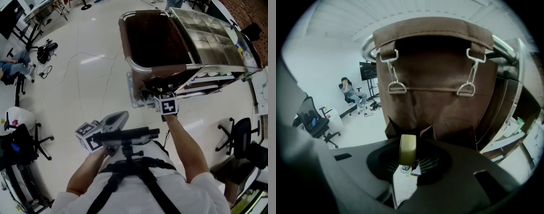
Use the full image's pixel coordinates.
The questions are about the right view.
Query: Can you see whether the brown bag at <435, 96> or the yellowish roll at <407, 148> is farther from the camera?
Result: The brown bag
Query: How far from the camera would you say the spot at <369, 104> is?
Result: 256.9 cm
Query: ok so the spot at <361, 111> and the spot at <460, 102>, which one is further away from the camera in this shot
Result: The spot at <361, 111>
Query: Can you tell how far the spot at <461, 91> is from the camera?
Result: 7.4 cm
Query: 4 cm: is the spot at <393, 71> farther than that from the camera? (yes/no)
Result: Yes
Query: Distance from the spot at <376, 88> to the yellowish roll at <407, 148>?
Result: 397.2 cm
